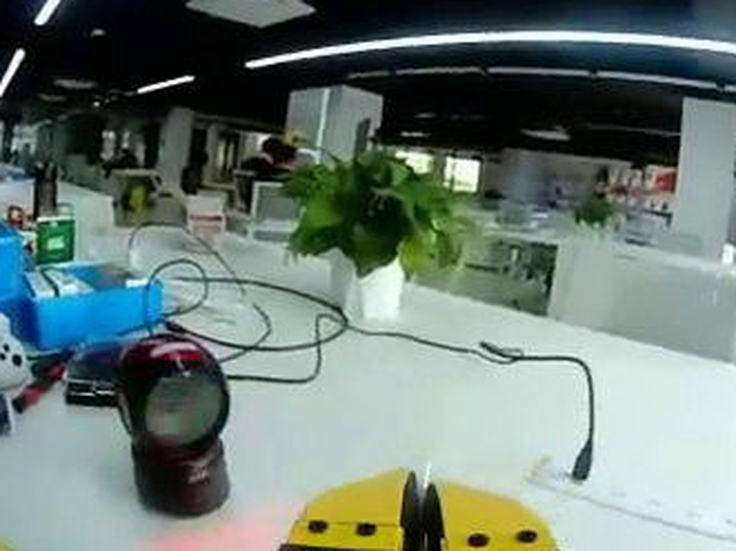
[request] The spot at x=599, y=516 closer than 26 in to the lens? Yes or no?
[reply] yes
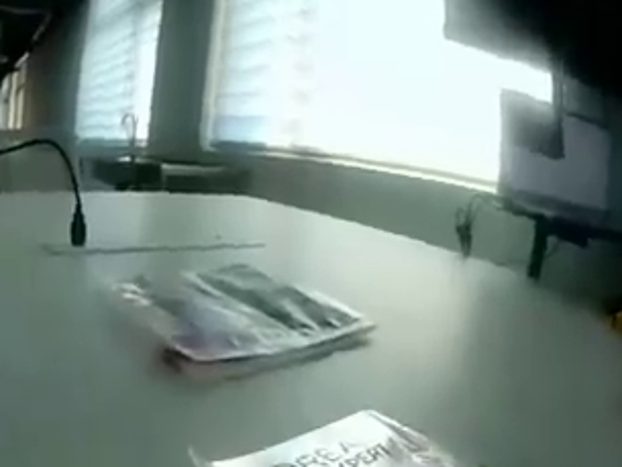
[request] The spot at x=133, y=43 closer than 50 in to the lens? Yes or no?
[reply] no
